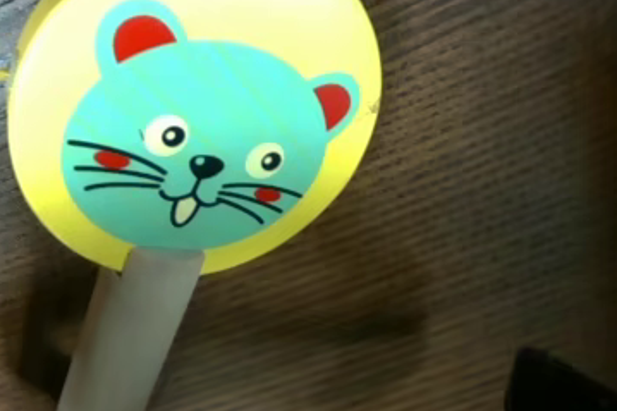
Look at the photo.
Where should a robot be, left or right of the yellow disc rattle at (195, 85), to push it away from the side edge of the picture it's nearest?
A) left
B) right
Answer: A)
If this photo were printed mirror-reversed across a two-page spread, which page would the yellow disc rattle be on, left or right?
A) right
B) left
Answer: A)
